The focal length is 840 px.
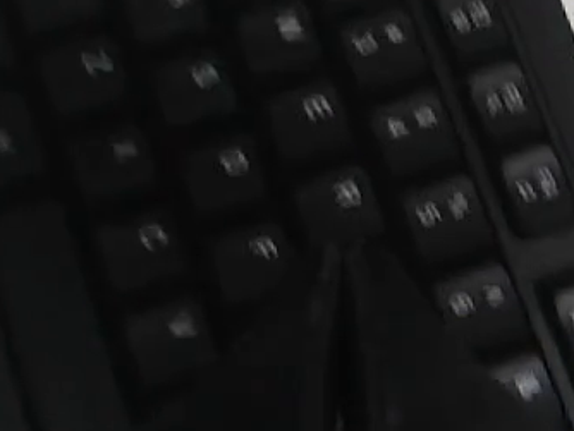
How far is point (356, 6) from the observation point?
169mm

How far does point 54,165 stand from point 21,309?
2.8cm

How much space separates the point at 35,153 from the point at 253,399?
0.11 metres

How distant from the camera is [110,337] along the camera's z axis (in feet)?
0.55

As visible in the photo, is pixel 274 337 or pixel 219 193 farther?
pixel 219 193

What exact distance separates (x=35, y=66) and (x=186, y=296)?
55mm

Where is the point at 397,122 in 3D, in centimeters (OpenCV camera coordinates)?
(2.2, -1.8, 16.7)

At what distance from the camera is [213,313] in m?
0.17

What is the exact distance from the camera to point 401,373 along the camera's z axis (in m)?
0.08

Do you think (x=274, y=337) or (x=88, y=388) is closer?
(x=274, y=337)

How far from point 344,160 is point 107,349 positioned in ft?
0.19

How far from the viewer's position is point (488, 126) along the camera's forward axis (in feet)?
0.54

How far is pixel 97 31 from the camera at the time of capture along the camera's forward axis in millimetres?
170

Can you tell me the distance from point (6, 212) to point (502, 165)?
0.320 ft

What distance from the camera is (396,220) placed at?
16.8cm

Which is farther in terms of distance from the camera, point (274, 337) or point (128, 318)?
point (128, 318)

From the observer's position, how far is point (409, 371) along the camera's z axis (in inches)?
3.22

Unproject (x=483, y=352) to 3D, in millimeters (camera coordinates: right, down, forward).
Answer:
(38, 26, 166)

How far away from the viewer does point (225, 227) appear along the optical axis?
0.554 ft

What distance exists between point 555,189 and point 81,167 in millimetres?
93

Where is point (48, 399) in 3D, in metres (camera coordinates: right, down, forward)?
(-0.044, 0.034, 0.168)
